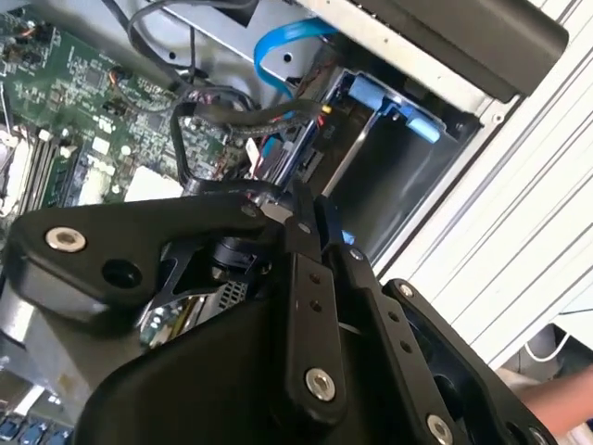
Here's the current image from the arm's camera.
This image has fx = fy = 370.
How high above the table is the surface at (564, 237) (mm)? 0
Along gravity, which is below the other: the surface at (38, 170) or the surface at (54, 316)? surface at (38, 170)
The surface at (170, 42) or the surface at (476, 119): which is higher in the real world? surface at (476, 119)
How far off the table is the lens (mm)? 338
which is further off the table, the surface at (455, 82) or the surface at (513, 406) surface at (513, 406)
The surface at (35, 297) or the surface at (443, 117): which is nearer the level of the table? surface at (443, 117)
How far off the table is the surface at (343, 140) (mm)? 148
